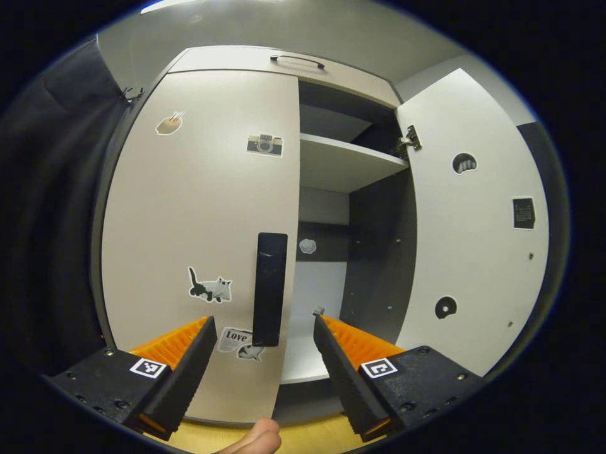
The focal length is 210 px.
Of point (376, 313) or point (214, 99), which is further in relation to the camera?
point (376, 313)

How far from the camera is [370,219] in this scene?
19.20 inches

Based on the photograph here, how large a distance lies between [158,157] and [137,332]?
0.26 metres

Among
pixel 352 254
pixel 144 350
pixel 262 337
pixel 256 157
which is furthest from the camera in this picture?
pixel 352 254

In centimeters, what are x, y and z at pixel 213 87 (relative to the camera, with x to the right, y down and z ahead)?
(-12.5, -25.0, 21.9)

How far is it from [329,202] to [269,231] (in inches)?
14.81

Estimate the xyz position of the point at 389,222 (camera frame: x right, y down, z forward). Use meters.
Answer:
(0.190, -0.011, 0.412)

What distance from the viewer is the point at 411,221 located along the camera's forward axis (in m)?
0.34

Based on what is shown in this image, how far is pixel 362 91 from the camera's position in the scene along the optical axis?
0.32 m

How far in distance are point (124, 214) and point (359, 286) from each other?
53.1 cm

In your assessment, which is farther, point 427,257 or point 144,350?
point 427,257

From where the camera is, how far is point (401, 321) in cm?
32.1

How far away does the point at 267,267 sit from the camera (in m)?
0.19

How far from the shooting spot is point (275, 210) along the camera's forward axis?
0.23m

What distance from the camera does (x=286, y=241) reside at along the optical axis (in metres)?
0.19

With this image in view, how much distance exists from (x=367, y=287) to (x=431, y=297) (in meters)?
0.22

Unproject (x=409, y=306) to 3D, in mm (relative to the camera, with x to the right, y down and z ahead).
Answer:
(203, 161, 309)

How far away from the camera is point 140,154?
177mm

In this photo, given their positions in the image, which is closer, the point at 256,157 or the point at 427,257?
the point at 256,157

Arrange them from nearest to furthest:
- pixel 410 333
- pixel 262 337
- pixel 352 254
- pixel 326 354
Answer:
pixel 326 354 → pixel 262 337 → pixel 410 333 → pixel 352 254

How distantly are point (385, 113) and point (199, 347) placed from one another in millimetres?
534

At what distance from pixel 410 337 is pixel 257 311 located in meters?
0.30

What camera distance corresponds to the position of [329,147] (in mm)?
314
